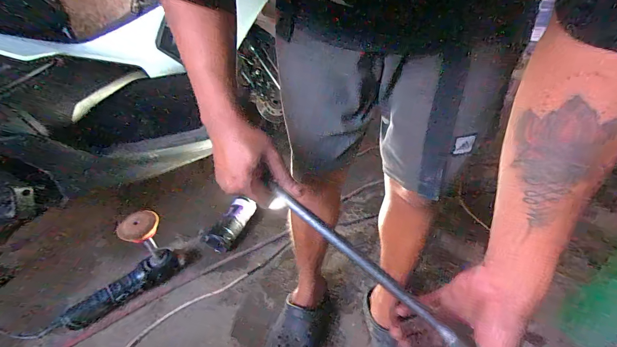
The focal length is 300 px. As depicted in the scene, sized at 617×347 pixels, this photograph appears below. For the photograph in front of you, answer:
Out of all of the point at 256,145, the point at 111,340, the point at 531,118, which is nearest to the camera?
the point at 531,118

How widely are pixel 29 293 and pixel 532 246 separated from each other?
1.212 meters

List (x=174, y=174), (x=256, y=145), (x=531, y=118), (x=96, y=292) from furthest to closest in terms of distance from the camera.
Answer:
(x=174, y=174)
(x=96, y=292)
(x=256, y=145)
(x=531, y=118)

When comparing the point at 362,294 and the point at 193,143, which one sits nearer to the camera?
the point at 362,294

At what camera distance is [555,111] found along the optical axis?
0.801 feet

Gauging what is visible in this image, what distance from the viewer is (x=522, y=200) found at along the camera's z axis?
0.906 feet

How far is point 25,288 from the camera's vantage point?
86.6 centimetres

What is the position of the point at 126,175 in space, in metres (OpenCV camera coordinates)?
(-0.510, 0.006, 0.838)

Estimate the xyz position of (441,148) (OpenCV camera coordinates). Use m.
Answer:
(0.195, -0.037, 0.441)

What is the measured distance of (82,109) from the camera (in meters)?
0.759

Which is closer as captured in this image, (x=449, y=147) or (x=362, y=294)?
(x=449, y=147)

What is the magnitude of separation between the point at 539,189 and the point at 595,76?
0.096 m

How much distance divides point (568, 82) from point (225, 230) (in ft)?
2.902

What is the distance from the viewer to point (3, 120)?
612 millimetres

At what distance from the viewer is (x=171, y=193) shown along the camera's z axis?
970mm

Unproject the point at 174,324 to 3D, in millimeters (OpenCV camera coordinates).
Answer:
(-335, 377, 748)

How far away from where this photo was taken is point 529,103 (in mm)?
267

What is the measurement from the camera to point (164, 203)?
951 mm

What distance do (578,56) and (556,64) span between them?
0.015 meters

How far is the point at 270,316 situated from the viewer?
761mm

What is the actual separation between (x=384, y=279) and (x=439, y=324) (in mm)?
69

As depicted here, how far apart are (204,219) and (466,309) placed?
0.883m
